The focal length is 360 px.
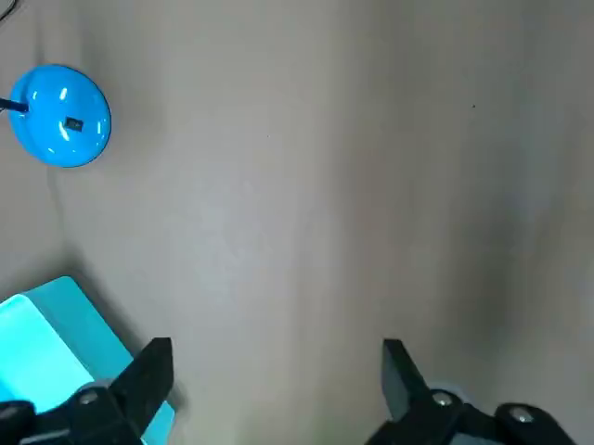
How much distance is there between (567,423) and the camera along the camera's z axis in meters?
0.626

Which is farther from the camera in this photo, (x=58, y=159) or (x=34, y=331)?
(x=34, y=331)

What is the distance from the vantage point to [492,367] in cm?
60.5

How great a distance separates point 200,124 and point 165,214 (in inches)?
5.77

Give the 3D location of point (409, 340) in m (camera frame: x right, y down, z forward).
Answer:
(0.184, 0.188, 0.595)

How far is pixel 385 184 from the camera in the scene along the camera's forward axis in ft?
1.770

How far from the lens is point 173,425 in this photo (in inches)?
25.05

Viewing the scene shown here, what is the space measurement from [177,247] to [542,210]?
1.854 ft

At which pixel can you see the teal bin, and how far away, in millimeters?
[37, 346], 593 millimeters

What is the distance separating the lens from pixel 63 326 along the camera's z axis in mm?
505

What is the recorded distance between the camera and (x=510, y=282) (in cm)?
57.1

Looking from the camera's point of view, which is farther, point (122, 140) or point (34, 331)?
point (34, 331)

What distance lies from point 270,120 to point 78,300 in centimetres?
40.8

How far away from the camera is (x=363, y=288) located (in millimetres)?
575

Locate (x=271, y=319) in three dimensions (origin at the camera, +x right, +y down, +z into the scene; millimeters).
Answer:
(-44, 150, 589)

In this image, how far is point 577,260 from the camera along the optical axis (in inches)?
22.12

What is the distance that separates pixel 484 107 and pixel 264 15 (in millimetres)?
337

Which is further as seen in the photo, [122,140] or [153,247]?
[153,247]
